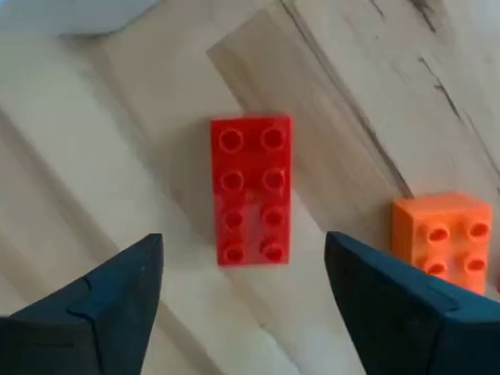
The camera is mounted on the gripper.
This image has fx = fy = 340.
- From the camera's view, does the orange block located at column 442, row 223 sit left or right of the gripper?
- right
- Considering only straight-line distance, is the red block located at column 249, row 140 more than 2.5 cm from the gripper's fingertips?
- yep
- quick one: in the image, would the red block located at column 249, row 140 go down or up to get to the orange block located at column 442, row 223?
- down
